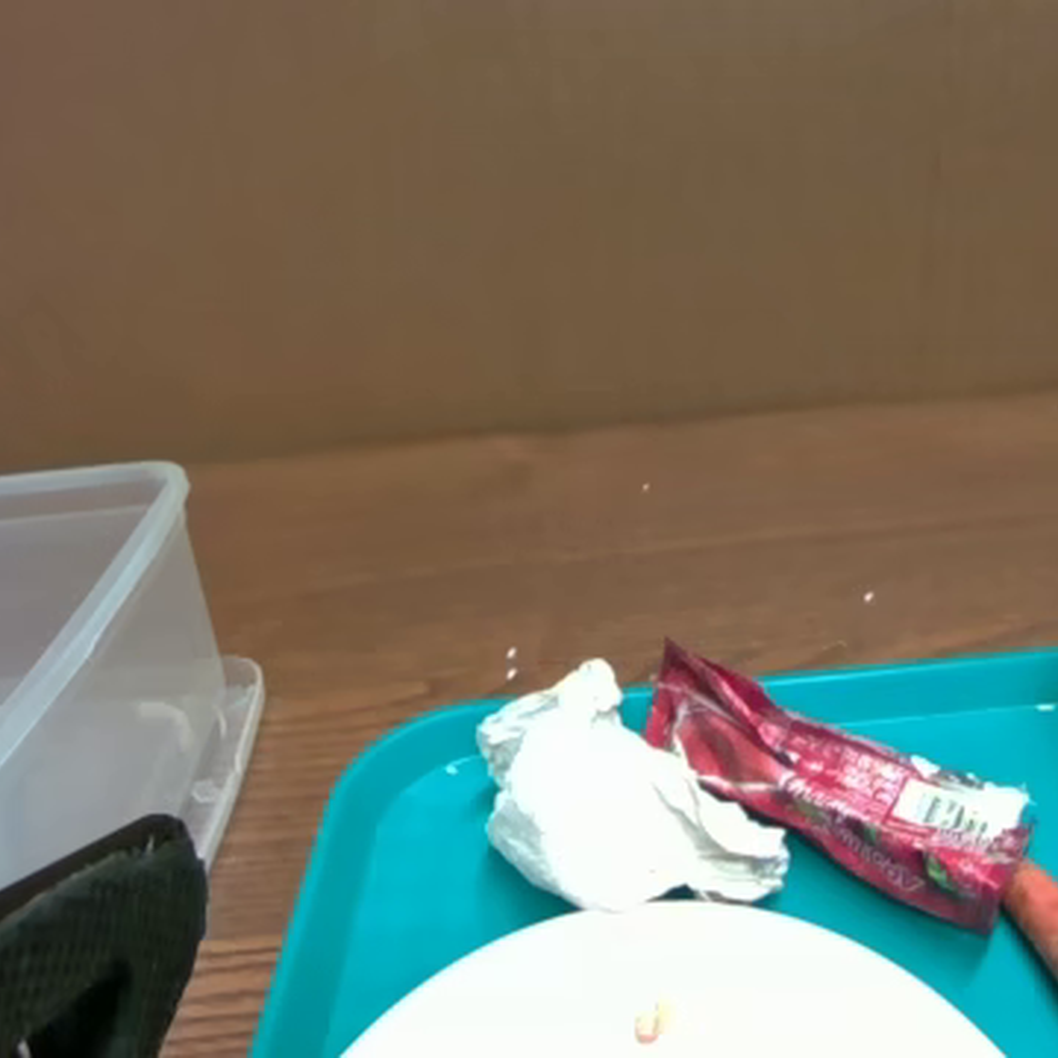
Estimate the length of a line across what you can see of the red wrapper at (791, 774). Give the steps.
Real size: about 13.1 cm
Opposite edges: (650, 714), (1015, 869)
Apparent size = sqrt((1015 - 650)^2 + (869 - 714)^2) = 397 px
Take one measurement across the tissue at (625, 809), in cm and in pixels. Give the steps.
Real size: about 5.7 cm
Opposite edges: (550, 889), (674, 759)
Apparent size = sqrt((674 - 550)^2 + (889 - 759)^2) = 180 px
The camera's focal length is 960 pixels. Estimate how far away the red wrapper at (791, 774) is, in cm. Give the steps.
Distance = focal length * real size / apparent size = 960 * 13.1 / 397 = 31.7 cm
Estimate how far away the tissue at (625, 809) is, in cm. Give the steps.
Distance = focal length * real size / apparent size = 960 * 5.7 / 180 = 30.4 cm
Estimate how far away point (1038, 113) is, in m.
0.541
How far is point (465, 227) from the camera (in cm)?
55.1
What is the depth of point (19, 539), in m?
0.356
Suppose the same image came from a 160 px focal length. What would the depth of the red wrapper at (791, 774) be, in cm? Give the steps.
Distance = focal length * real size / apparent size = 160 * 13.1 / 397 = 5.3 cm
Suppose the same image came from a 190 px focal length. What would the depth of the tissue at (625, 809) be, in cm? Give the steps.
Distance = focal length * real size / apparent size = 190 * 5.7 / 180 = 6.0 cm
